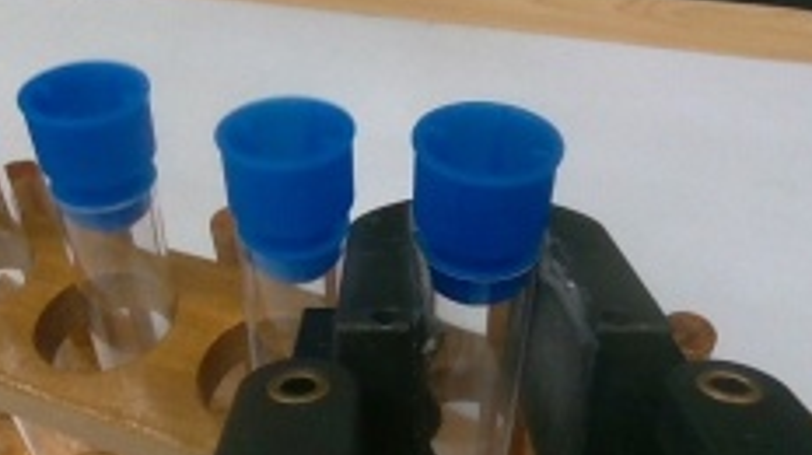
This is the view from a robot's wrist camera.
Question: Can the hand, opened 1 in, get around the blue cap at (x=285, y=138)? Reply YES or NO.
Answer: YES

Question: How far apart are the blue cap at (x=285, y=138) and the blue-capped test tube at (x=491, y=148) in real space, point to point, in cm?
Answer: They're about 2.1 cm apart.

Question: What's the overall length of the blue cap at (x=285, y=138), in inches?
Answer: 0.7 in.

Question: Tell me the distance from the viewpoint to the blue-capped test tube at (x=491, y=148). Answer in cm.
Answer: Somewhere near 7.2 cm.

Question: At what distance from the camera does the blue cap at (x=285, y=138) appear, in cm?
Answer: About 7.6 cm from the camera.

